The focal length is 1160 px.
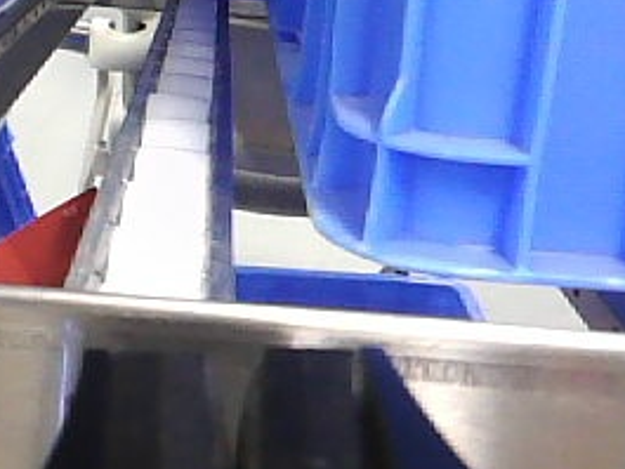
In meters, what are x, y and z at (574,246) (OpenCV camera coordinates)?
(0.056, 0.002, 0.257)

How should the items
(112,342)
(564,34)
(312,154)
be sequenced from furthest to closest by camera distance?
(312,154) > (564,34) > (112,342)

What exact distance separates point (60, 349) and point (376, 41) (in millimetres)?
118

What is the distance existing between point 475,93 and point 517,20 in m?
0.02

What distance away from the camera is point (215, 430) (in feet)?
0.33

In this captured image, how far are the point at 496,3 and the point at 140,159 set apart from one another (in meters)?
0.14

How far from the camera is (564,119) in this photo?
244mm

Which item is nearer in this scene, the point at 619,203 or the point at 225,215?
the point at 619,203

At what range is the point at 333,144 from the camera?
27.3 centimetres

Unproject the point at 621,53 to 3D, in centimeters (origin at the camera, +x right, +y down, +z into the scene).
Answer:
(6.3, -3.7, 24.0)

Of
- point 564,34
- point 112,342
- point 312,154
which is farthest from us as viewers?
point 312,154

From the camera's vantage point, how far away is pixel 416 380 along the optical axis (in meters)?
0.19

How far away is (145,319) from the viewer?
0.553 ft

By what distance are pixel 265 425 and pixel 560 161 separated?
0.519ft

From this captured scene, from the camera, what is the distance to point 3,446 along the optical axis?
7.17 inches

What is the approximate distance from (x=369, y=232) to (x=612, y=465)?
0.08 m

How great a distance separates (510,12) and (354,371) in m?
0.14

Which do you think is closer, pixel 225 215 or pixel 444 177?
pixel 444 177

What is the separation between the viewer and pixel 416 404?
0.11 metres

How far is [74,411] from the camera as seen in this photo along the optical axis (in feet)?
0.34

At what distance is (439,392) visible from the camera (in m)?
0.19

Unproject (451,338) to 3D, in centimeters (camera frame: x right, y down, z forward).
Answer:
(2.1, 1.5, 18.0)
